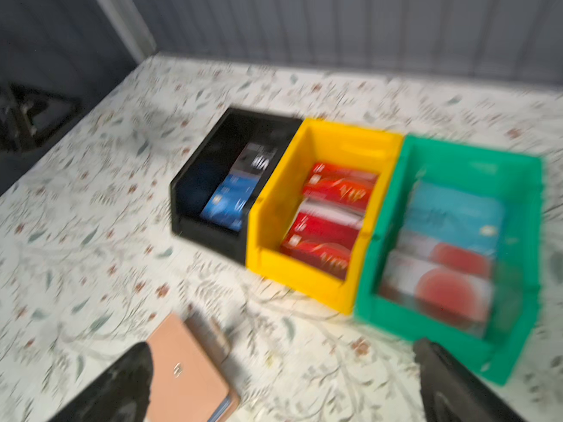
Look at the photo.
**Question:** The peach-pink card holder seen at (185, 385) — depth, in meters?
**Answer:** 0.290

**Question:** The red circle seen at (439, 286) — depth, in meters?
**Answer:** 0.273

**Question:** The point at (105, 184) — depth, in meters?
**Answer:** 0.497

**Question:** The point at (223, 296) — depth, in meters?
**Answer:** 0.341

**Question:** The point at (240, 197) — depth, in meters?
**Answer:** 0.385

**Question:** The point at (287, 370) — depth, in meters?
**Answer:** 0.287

